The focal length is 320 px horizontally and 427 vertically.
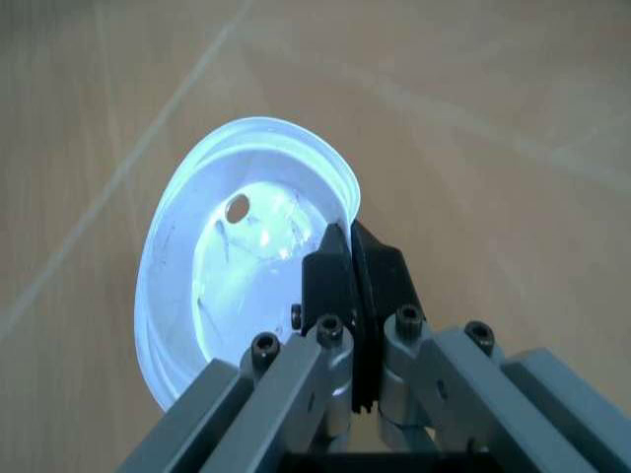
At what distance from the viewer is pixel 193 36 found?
421 millimetres

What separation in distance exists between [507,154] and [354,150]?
17.9cm

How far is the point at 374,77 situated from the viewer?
40.9 cm

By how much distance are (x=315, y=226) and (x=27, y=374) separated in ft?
0.746

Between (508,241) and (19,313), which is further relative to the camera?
(508,241)

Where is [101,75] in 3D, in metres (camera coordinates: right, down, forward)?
(-0.252, -0.146, 0.374)

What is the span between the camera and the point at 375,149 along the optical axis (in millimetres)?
352

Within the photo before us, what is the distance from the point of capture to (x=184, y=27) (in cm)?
43.0

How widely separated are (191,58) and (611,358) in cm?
49.0

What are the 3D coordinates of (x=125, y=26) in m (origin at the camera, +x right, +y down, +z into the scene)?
(-0.251, -0.215, 0.423)

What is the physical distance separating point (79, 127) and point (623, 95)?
67.6cm

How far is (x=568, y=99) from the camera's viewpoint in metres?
0.416

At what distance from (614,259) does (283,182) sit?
13.52 inches

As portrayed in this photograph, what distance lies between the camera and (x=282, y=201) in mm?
155

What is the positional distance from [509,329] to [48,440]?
1.141 feet

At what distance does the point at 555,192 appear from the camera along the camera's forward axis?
1.115ft

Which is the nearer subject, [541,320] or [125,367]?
[125,367]

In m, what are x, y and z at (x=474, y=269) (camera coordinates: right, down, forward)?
(0.150, 0.021, 0.293)

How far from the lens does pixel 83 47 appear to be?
397mm

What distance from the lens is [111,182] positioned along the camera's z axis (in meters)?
0.303

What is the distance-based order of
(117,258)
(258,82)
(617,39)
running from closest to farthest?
(117,258) < (258,82) < (617,39)

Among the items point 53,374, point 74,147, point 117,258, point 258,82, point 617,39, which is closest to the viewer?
point 53,374

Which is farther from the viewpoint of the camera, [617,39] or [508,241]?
[617,39]
